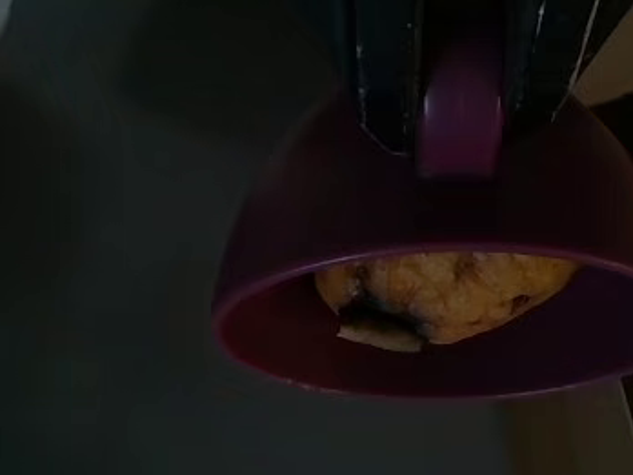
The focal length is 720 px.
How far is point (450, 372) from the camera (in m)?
0.183
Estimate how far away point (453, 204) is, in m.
0.095
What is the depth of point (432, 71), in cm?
8.7
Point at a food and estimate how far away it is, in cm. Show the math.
Pixel: (395, 303)
Endpoints: (333, 310), (563, 287)
Size in pixels = √((563 − 333)² + (310 − 287)²) = 231 px
True size ≈ 5.2 cm
Distance from the camera = focal length × true size ÷ size in pixels = 720 × 5.2 ÷ 231 = 16.2 cm
